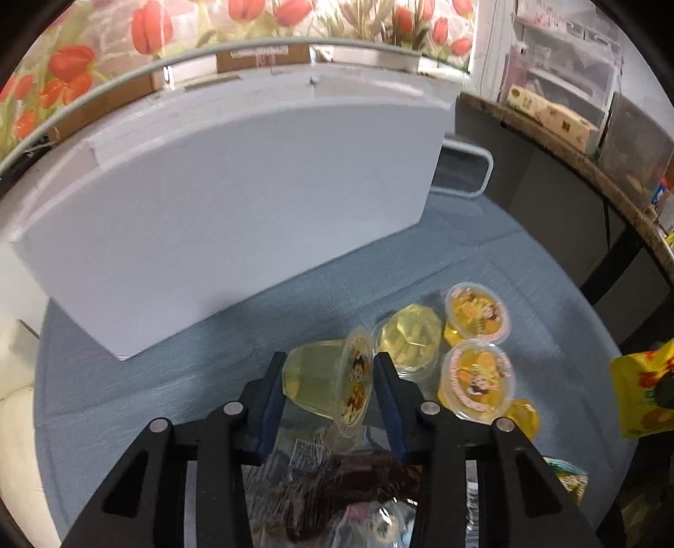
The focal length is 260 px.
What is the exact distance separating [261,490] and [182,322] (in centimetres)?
11.4

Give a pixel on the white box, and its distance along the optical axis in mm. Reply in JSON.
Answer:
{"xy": [236, 219], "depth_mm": 124}

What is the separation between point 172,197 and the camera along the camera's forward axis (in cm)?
9.4

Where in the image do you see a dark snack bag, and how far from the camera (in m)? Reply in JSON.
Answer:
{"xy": [337, 497], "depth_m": 0.096}

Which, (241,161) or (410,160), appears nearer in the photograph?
(241,161)

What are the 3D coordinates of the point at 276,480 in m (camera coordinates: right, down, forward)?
(-0.028, 0.094, 0.102)

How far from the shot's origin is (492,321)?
136 mm

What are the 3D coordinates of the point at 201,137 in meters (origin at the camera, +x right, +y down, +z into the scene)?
(-0.054, -0.063, 0.083)

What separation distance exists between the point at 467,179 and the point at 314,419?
11.80 inches

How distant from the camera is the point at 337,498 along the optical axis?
0.313ft

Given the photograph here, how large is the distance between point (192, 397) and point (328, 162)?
0.156m

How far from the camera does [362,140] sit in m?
0.131

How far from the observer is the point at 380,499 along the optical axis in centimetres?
9.5

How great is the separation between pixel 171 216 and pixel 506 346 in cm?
22.5

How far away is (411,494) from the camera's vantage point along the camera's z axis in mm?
95

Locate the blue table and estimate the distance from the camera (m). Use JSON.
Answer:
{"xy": [177, 380], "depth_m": 0.134}

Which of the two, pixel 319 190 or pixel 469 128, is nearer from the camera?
pixel 319 190

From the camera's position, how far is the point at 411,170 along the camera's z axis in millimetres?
173

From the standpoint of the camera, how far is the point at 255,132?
0.314 feet

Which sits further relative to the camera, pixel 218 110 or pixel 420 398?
pixel 218 110
